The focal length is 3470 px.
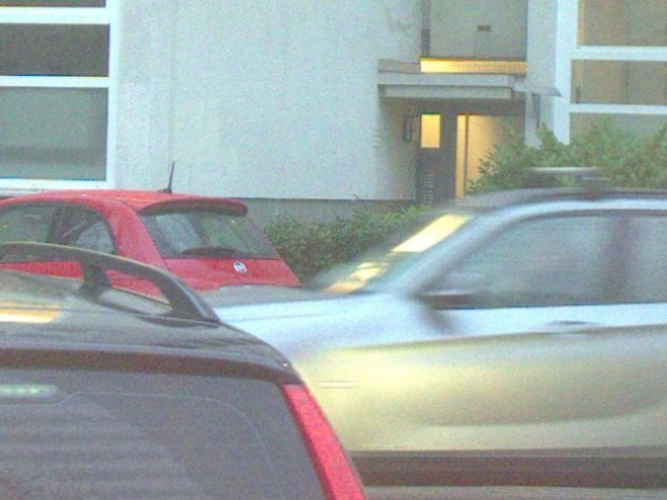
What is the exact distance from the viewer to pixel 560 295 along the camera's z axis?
1523cm

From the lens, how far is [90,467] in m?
5.12

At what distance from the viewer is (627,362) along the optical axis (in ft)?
50.2

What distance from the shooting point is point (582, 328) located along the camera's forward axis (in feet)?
50.2

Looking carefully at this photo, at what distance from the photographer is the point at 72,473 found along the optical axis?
5112 mm

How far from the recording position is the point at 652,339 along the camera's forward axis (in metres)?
15.3
